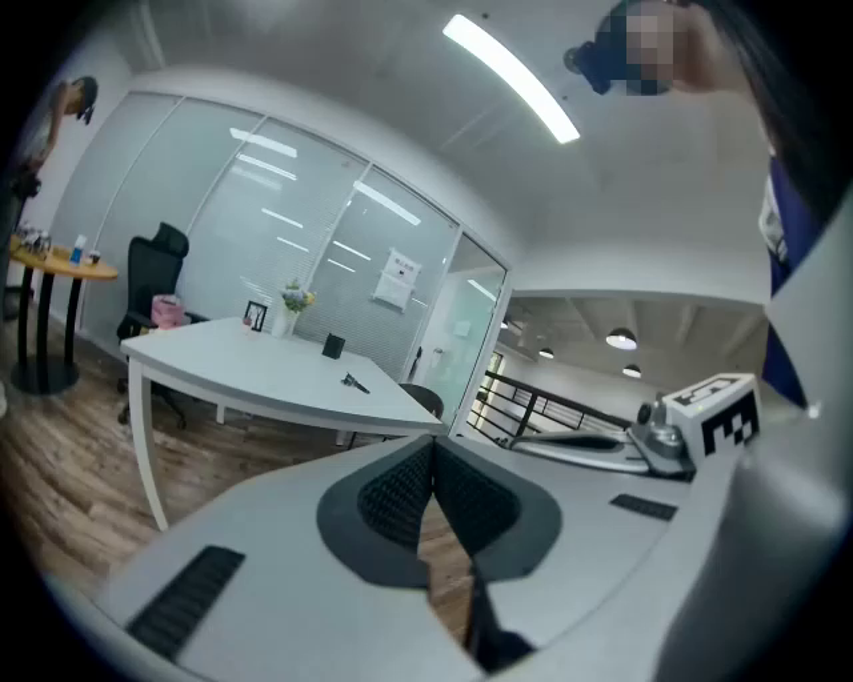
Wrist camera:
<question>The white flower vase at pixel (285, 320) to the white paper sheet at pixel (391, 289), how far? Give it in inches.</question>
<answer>It comes to 37.4 in.</answer>
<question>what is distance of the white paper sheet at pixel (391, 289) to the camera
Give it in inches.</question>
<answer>Roughly 68.8 in from the viewpoint.</answer>
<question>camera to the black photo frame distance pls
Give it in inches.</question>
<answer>Maybe 35.7 in.</answer>
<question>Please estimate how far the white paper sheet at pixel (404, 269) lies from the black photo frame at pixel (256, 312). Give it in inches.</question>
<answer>48.6 in</answer>
